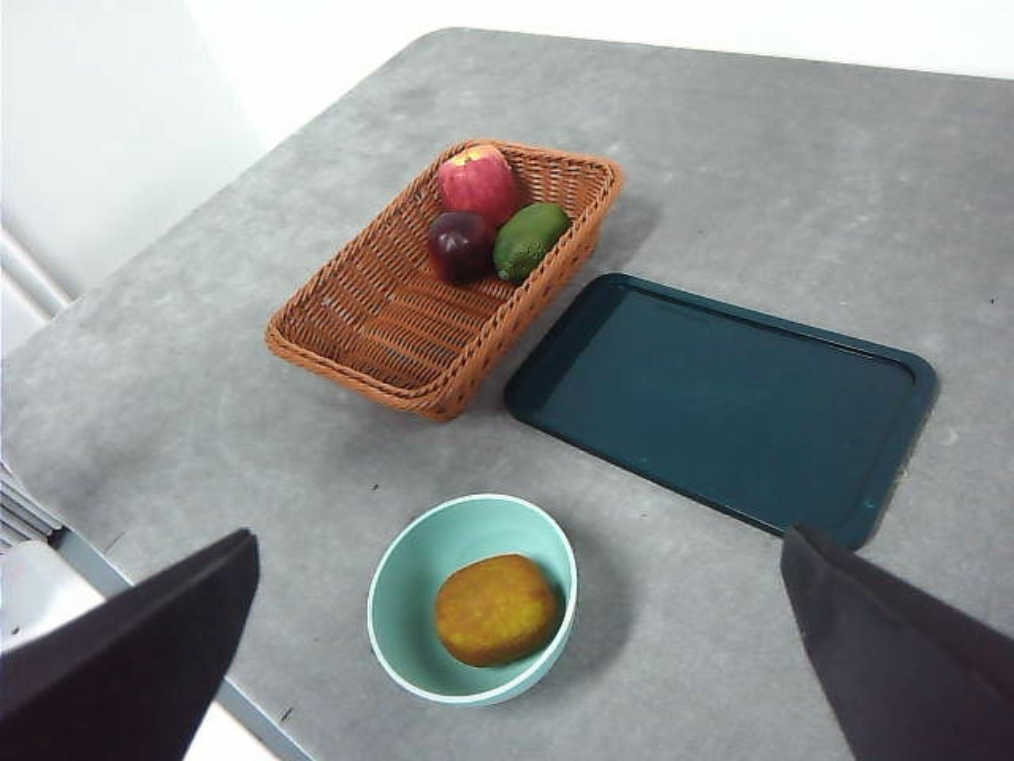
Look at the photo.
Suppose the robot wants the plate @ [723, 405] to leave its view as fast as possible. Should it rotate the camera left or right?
Left
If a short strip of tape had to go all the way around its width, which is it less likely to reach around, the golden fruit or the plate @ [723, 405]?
The plate
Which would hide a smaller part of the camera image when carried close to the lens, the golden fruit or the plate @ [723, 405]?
The golden fruit
